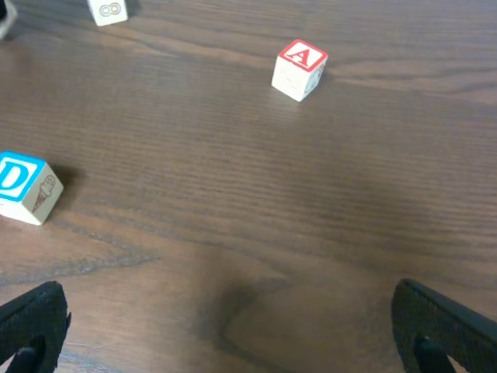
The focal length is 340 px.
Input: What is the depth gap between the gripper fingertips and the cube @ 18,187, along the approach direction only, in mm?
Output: 99 millimeters in the pointing direction.
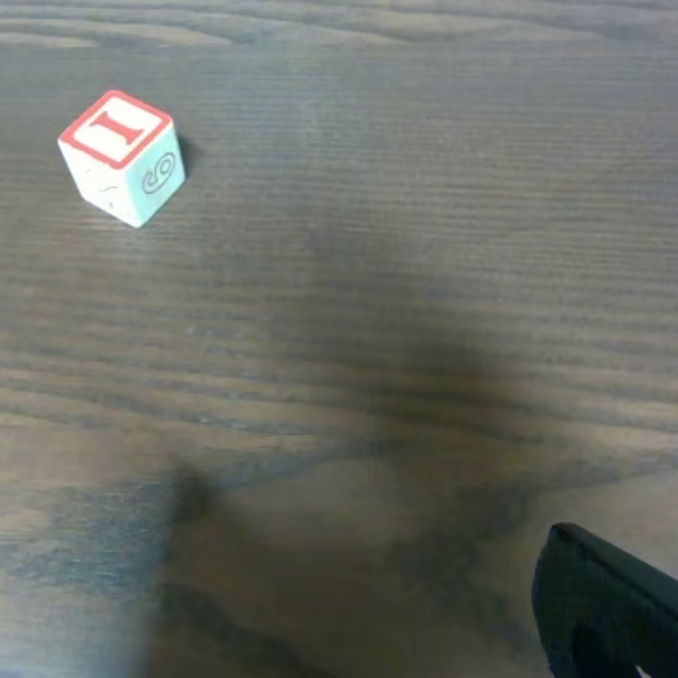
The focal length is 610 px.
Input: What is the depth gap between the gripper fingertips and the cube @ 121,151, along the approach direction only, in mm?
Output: 141 millimeters in the pointing direction.
